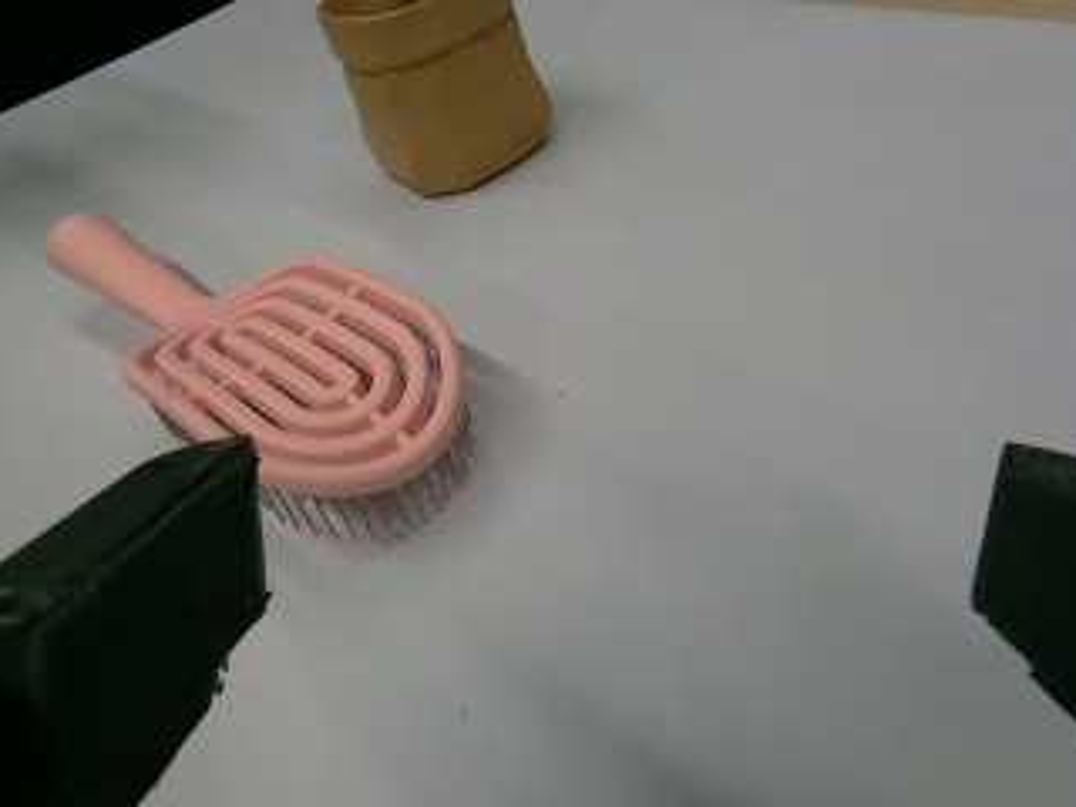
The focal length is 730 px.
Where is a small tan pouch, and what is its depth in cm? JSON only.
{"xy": [442, 82], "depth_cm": 28.6}
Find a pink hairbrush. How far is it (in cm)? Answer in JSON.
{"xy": [311, 361], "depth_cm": 20.7}
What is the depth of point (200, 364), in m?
0.216
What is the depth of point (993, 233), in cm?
23.2
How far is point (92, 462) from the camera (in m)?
0.250
